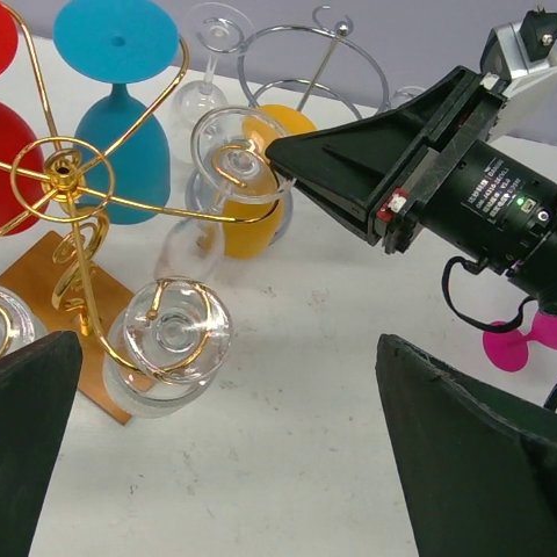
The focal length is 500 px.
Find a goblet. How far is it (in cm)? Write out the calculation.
Pixel: (170, 331)
Edges: (120, 315), (210, 382)
Size in the image = √((210 - 120)² + (382 - 315)²) = 112 px
Physical size ≈ 6.1 cm
Depth = focal length × physical size / size in the image = 500 × 6.1 / 112 = 27.2 cm
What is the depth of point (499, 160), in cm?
26.5
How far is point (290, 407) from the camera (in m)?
0.60
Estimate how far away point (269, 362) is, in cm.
61.8
